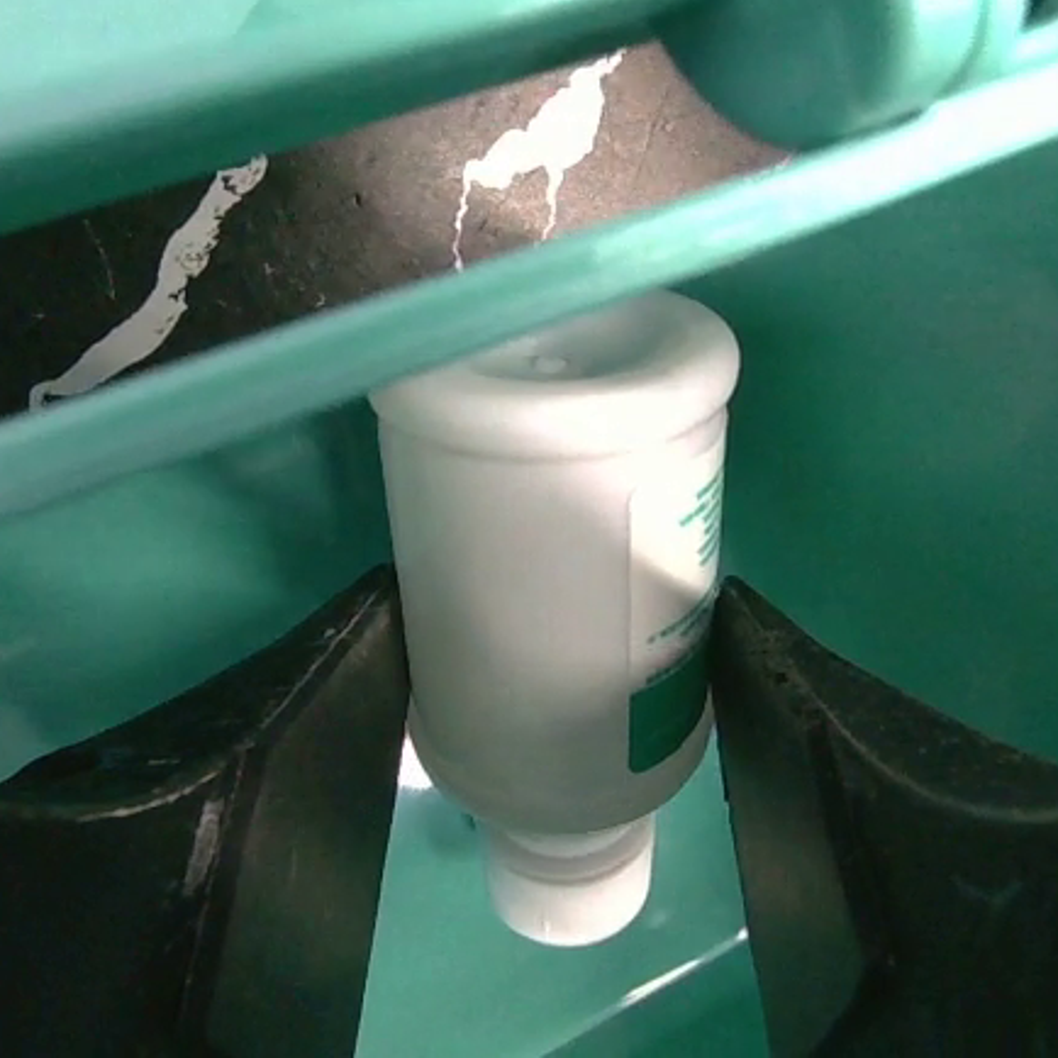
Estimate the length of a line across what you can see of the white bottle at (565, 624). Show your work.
Real size ≈ 3.9 cm
Endpoints: (407, 643), (707, 608)
Apparent size = √((707 − 407)² + (643 − 608)²) = 302 px
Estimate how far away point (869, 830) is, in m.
0.071
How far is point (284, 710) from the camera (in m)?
0.092
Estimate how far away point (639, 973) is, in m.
0.193
